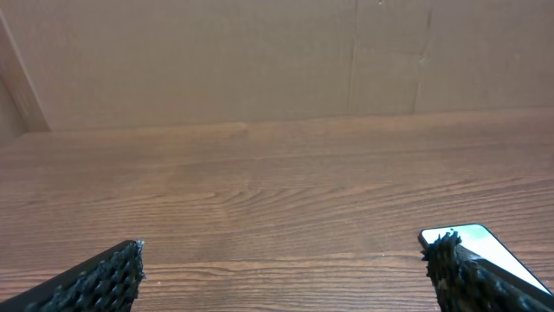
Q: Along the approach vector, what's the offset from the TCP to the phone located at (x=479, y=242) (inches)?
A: ~6.0 inches.
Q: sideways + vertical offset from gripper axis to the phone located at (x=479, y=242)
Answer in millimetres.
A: 212 millimetres to the right; 136 millimetres down.
